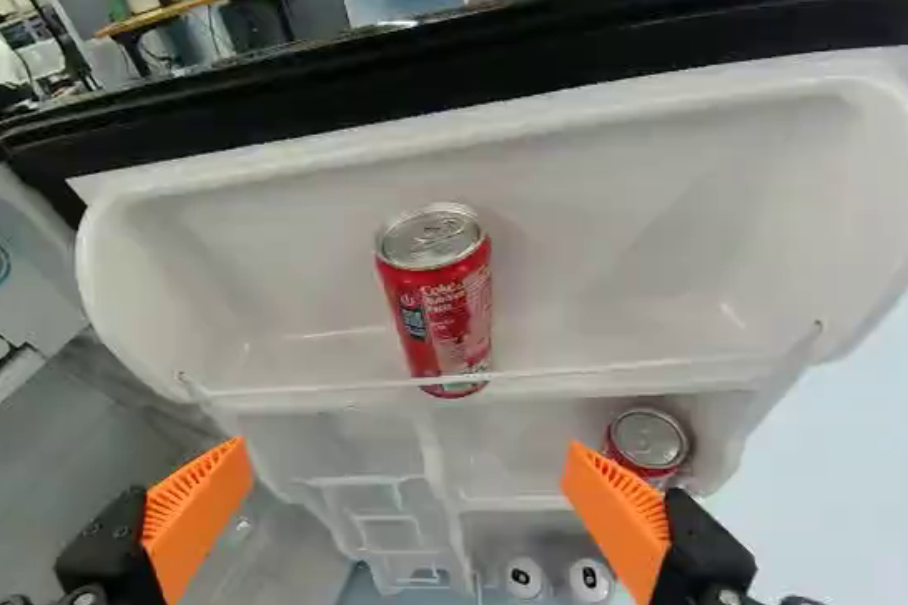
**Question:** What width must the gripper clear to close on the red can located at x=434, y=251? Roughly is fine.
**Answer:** My estimate is 0.05 m.

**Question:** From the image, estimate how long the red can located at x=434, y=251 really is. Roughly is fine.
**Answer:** That's around 0.09 m.

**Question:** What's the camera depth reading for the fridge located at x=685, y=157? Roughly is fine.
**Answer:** 0.19 m or so.

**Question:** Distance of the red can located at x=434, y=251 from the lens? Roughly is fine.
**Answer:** Roughly 0.18 m from the viewpoint.

